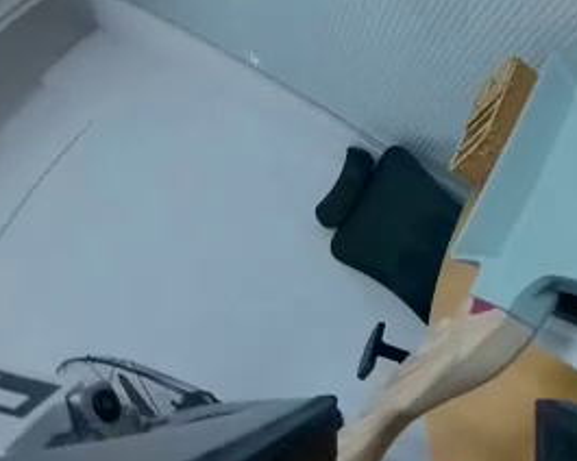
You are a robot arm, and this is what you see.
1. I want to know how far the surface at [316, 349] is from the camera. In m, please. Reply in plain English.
The distance from the camera to the surface at [316, 349] is 1.23 m.
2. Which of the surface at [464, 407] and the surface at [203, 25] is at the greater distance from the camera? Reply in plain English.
Of the surface at [464, 407] and the surface at [203, 25], the one farther from the camera is the surface at [203, 25].
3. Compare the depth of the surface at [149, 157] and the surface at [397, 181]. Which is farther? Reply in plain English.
Between the surface at [149, 157] and the surface at [397, 181], the greater distance from the camera belongs to the surface at [149, 157].
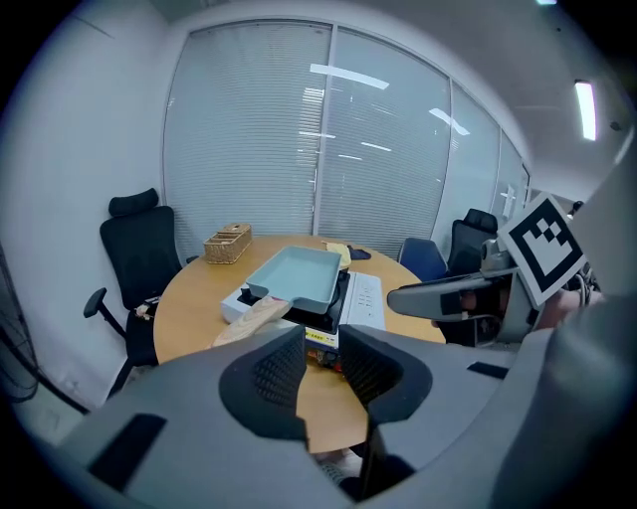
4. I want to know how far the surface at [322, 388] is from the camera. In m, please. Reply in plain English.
The distance from the camera to the surface at [322, 388] is 0.20 m.
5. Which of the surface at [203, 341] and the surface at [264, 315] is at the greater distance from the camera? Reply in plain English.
Of the surface at [203, 341] and the surface at [264, 315], the one farther from the camera is the surface at [203, 341].
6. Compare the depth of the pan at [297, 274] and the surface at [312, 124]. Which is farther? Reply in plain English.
Between the pan at [297, 274] and the surface at [312, 124], the greater distance from the camera belongs to the surface at [312, 124].
